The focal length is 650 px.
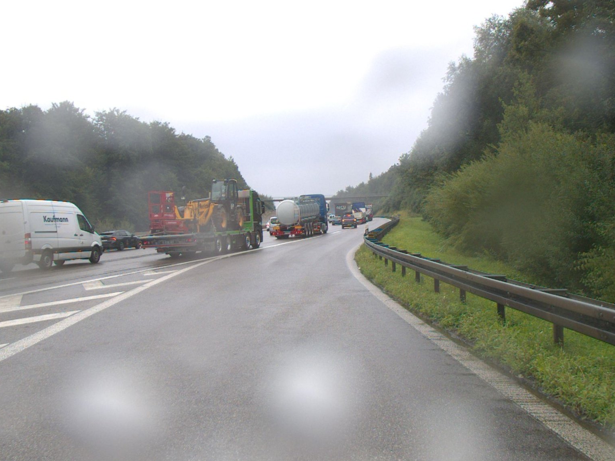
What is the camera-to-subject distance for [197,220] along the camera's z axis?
103ft

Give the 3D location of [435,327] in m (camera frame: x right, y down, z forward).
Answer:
(1.93, 1.38, 9.81)

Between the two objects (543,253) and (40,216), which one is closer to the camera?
(543,253)

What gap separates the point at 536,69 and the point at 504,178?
148 inches

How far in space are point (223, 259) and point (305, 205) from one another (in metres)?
28.6

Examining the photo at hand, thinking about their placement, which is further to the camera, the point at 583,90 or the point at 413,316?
the point at 583,90

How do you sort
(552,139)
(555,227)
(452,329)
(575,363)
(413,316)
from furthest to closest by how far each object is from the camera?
(552,139) > (555,227) > (413,316) > (452,329) > (575,363)

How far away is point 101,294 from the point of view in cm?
1439

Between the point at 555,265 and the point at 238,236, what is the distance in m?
19.5

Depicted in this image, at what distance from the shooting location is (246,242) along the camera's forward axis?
1384 inches

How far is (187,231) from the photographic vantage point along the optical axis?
29851 mm

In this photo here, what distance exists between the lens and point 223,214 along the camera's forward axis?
32.1 meters

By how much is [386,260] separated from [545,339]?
1363 centimetres

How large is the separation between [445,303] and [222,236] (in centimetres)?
2162

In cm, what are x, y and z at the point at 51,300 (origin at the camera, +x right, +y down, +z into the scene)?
(-534, 140, 1353)

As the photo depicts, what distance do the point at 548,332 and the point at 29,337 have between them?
693 cm

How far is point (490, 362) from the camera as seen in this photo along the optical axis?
7.28m

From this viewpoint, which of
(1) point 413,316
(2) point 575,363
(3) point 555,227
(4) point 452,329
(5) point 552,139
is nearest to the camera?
(2) point 575,363

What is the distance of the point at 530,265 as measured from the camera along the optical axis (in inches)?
786

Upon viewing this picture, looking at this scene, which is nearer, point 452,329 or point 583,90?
point 452,329

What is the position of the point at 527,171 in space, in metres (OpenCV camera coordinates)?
(6.50, -1.66, 19.29)

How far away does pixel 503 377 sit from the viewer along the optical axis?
261 inches

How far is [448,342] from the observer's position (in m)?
8.45
